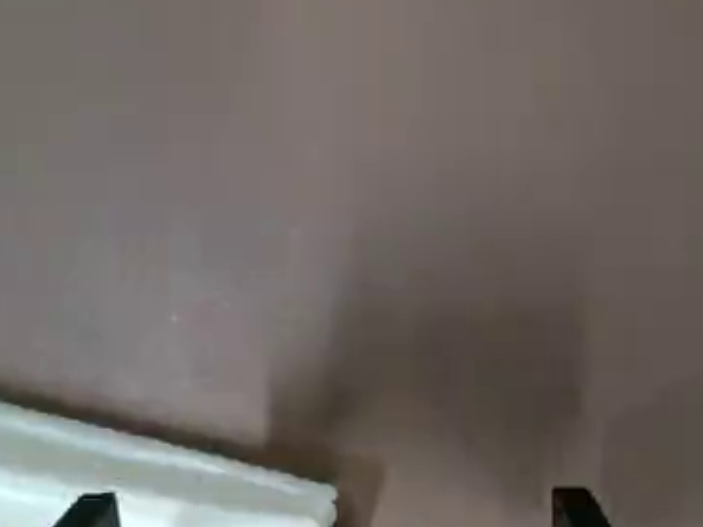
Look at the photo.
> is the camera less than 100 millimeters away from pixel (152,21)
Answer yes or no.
no
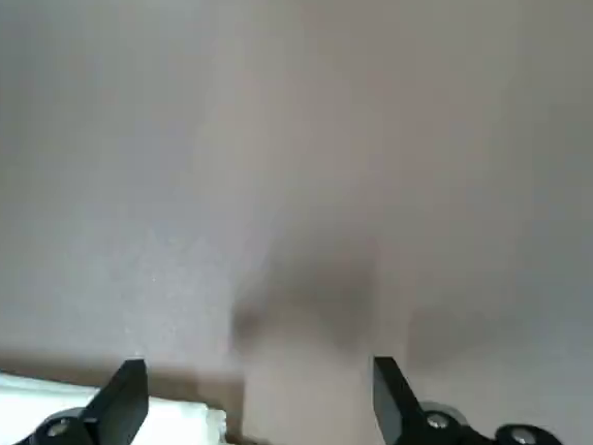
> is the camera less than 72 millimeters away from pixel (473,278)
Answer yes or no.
no
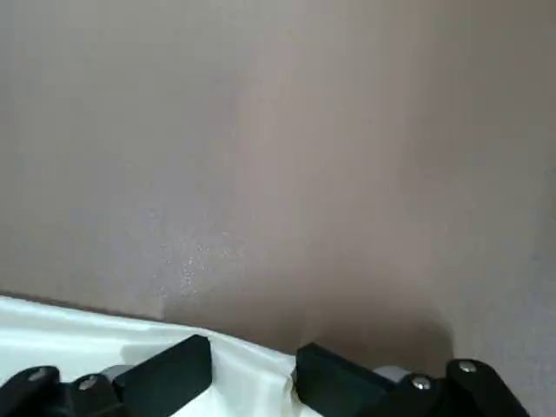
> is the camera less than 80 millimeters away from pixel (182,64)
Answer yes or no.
no
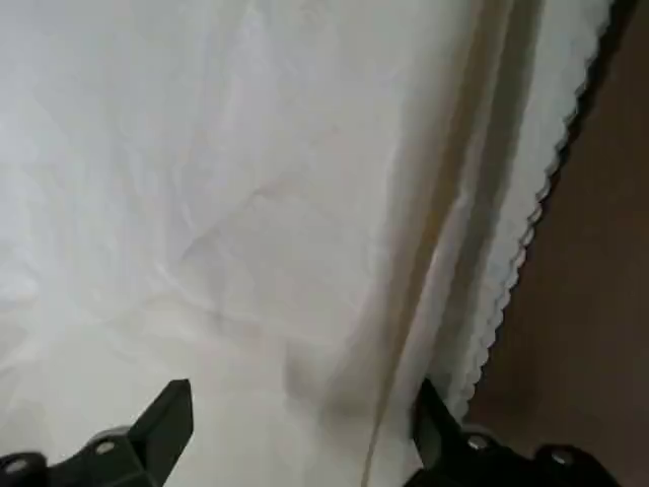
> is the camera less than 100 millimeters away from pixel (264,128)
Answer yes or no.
no
